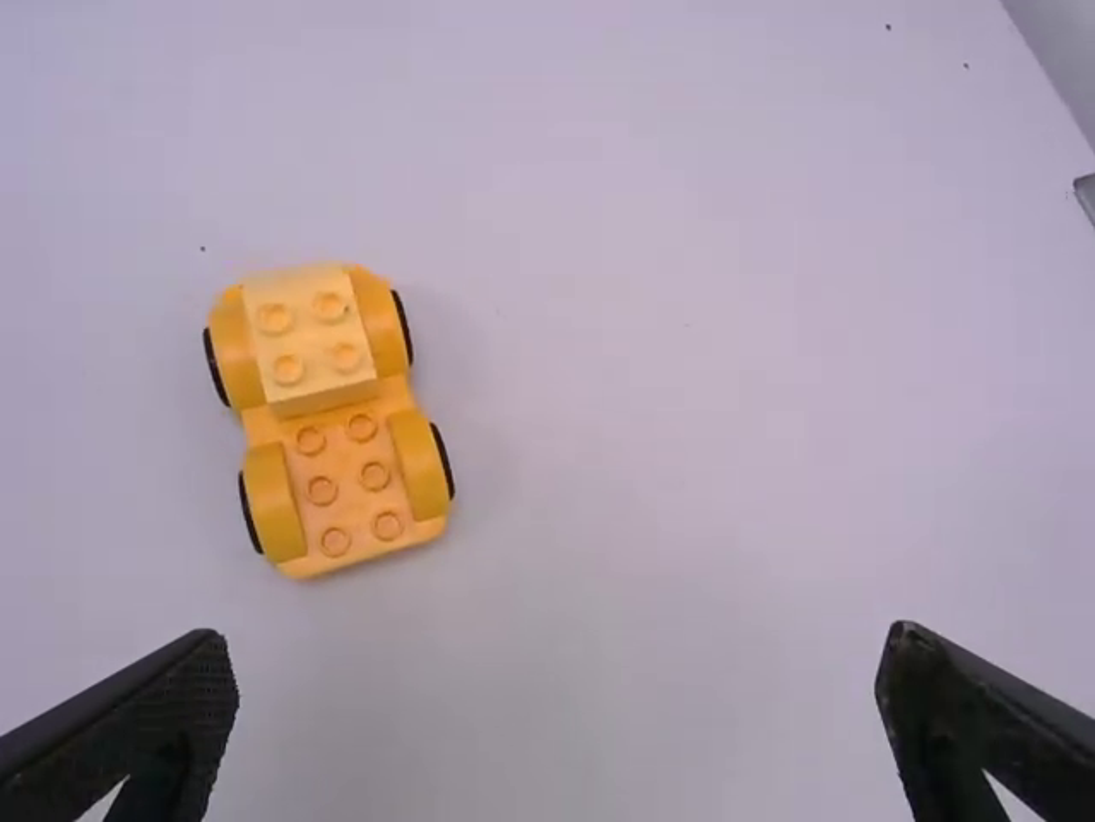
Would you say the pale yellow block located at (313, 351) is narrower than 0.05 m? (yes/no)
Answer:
yes
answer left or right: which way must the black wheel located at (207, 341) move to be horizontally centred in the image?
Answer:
right
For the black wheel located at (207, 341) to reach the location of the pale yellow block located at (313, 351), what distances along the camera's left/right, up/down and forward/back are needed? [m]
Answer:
right by 0.034 m, down by 0.004 m, back by 0.007 m
